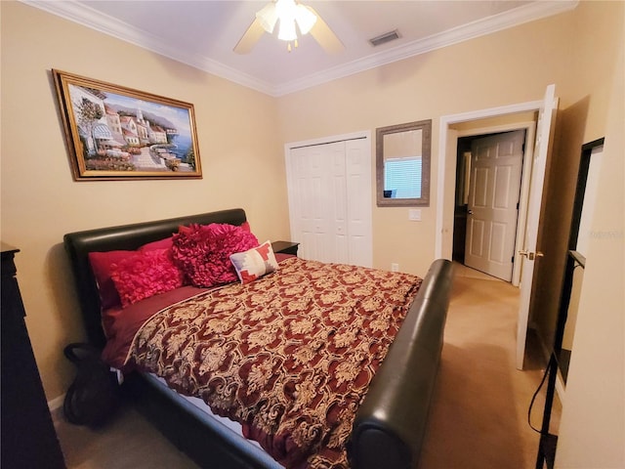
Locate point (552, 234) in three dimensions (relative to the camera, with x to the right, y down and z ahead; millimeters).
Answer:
(2068, 4, 2164)

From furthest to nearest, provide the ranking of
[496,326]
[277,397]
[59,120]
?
[496,326] > [59,120] > [277,397]

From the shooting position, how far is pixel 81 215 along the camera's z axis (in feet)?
6.17

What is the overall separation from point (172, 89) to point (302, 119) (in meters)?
1.57

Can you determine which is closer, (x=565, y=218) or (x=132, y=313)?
(x=132, y=313)

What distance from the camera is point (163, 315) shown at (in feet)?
4.98

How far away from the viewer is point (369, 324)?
4.35 ft

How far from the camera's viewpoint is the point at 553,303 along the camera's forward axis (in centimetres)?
207

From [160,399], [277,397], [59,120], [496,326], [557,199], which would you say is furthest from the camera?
[496,326]

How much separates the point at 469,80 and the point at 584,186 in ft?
5.43

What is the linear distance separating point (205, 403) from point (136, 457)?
76cm

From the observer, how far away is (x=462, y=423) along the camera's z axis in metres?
1.53

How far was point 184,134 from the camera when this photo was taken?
8.09 feet

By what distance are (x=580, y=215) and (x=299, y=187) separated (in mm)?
2884

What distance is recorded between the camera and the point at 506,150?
345 cm

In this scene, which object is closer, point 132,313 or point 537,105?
point 132,313

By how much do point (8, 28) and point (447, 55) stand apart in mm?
3339

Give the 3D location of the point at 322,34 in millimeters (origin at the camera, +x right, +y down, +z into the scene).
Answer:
(70, -1366, 1717)

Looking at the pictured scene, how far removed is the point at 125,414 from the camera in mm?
1709

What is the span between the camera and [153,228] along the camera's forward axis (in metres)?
2.19

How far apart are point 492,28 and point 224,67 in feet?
8.58

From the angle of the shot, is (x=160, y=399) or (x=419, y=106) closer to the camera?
(x=160, y=399)

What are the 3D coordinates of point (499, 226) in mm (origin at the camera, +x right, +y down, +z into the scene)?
(2691, -119, 3611)
